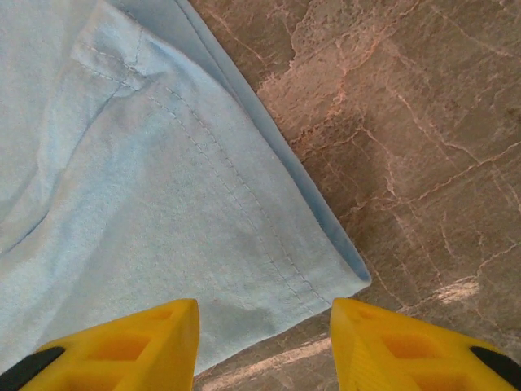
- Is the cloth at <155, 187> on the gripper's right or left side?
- left
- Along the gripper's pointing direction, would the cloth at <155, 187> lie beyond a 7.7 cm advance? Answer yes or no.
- no
